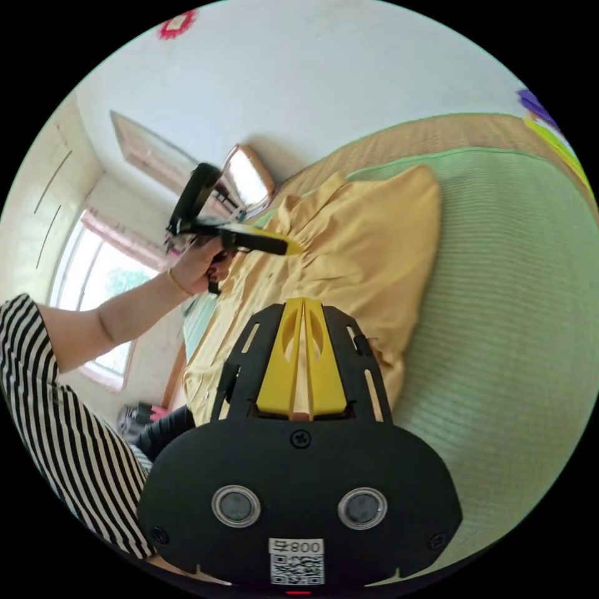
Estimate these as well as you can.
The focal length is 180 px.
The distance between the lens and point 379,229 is 20.4cm.
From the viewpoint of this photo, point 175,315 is 247.6cm away.
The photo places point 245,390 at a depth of 6.3cm.
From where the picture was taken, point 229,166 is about 74.5cm away.
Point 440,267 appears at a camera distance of 13.8cm.
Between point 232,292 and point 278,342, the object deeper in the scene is point 232,292.
